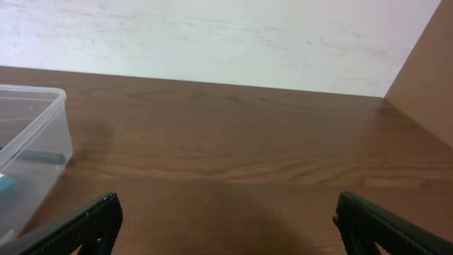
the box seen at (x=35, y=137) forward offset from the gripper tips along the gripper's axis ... 13 cm
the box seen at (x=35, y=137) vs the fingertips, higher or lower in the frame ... higher
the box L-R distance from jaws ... left by 19 cm
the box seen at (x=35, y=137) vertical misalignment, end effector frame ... down by 4 cm
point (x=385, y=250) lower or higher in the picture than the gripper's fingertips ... lower
